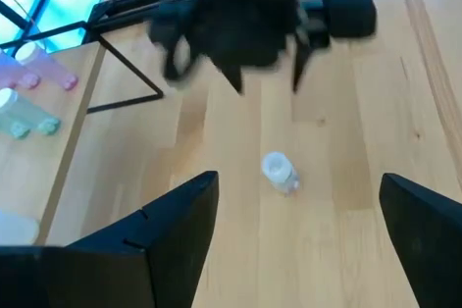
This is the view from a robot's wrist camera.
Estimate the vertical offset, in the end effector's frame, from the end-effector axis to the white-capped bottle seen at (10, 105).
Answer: In the gripper's frame, the vertical correction needed to align with the white-capped bottle seen at (10, 105) is 27 mm down.
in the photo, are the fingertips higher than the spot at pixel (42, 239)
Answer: Yes.
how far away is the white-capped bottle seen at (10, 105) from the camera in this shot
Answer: The white-capped bottle seen at (10, 105) lies at roughly 324 mm from the camera.
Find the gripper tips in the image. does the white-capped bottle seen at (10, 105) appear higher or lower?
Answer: The white-capped bottle seen at (10, 105) is higher in the image.
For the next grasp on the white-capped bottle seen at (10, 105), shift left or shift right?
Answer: In the photo, the white-capped bottle seen at (10, 105) is found to the left of the gripper.
